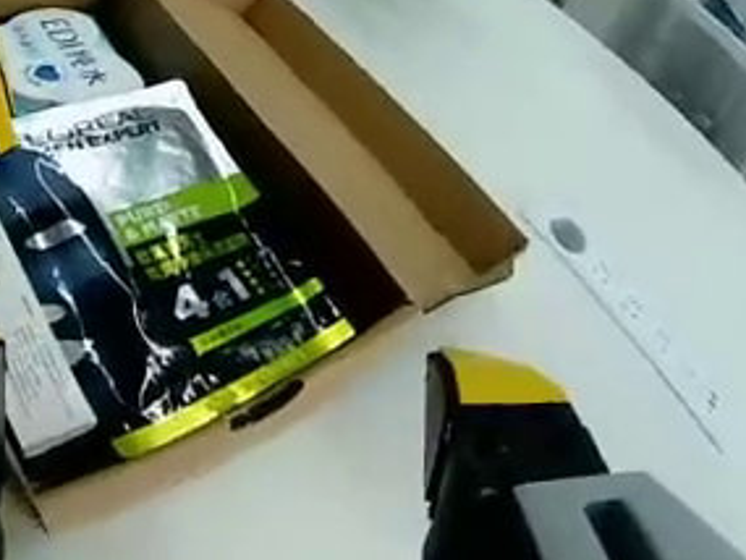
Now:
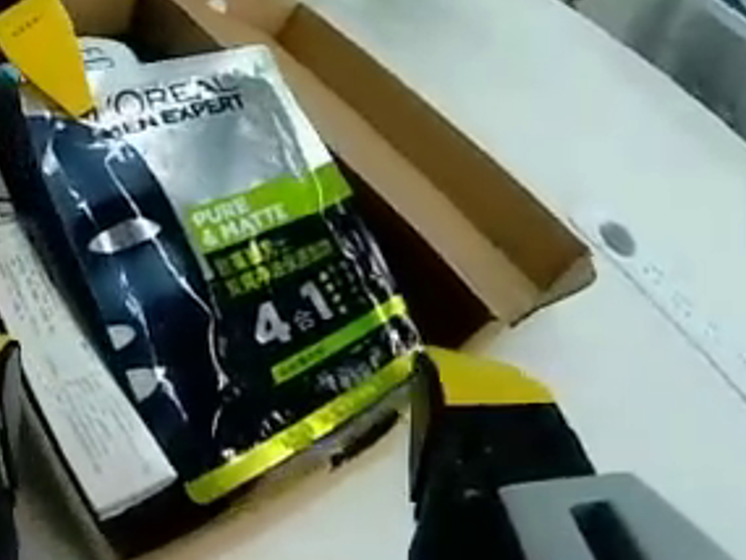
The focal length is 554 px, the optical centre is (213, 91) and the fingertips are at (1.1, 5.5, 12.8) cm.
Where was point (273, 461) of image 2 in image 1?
[198, 423]
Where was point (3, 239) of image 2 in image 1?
out of view
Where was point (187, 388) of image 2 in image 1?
[112, 358]
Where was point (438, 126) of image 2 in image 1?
[393, 113]
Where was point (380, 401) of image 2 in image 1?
[299, 372]
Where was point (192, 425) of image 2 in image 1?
[118, 391]
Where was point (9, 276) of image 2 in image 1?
out of view
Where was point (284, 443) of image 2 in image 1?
[208, 407]
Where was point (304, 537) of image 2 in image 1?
[223, 491]
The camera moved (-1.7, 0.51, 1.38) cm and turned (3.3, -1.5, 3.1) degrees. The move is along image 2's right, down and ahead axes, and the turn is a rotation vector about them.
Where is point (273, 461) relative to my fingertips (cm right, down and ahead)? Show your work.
In image 1: (198, 423)
Lens distortion: too large to triangulate
Depth by eye ≈ 14.5 cm
Right of the camera ≈ 1.9 cm
Down from the camera ≈ 11.6 cm
From the fingertips = (right, down, depth) - fingertips = (1.9, 11.6, 14.5) - (1.1, 5.5, 12.8) = (0.8, 6.1, 1.7) cm
Between the fingers? no
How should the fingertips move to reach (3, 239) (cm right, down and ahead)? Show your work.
In image 1: out of view, so can't triangulate
Depth by eye ≈ 19.2 cm
Right of the camera ≈ -7.9 cm
Down from the camera ≈ 5.5 cm
From the fingertips = (right, down, depth) - fingertips = (-7.9, 5.5, 19.2) - (1.1, 5.5, 12.8) = (-9.0, 0.0, 6.4) cm
Between the fingers? no
